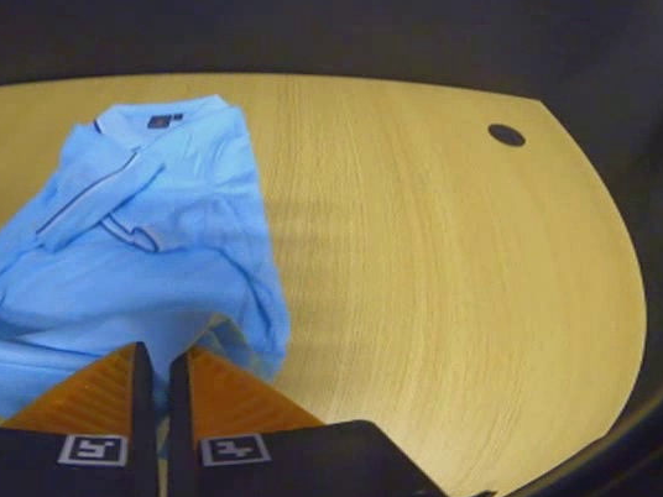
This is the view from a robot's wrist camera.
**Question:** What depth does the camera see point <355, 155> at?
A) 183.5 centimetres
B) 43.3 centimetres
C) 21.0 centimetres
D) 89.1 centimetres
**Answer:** B) 43.3 centimetres

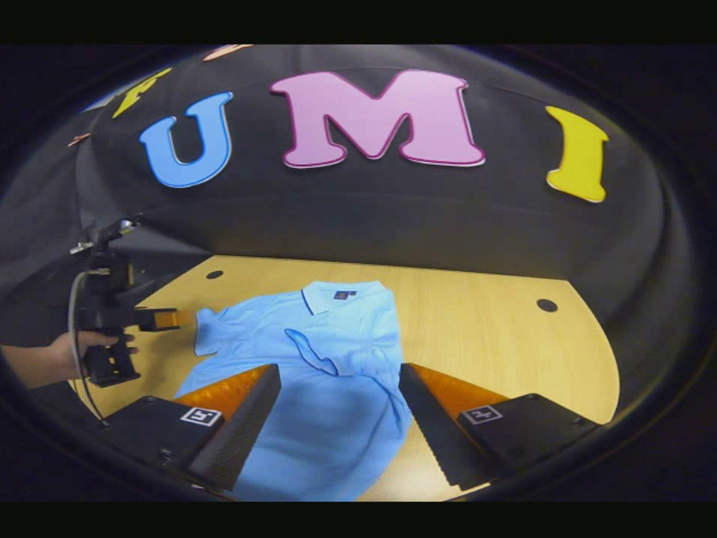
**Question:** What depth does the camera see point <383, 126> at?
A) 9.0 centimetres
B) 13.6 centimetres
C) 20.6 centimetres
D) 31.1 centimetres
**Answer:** D) 31.1 centimetres

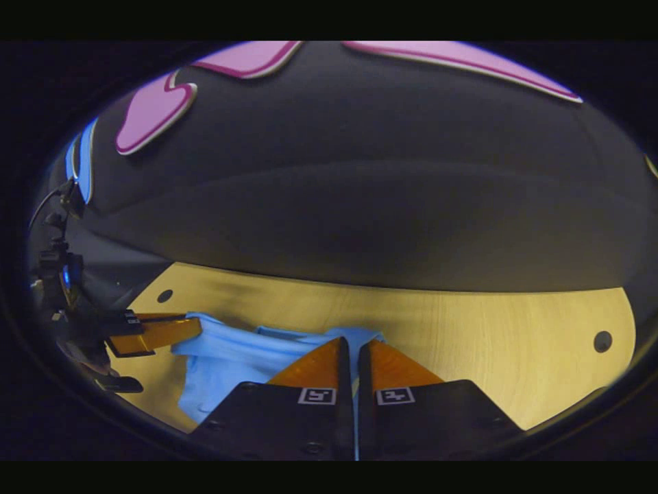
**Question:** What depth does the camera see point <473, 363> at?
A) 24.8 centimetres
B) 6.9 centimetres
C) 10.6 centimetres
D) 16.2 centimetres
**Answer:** D) 16.2 centimetres

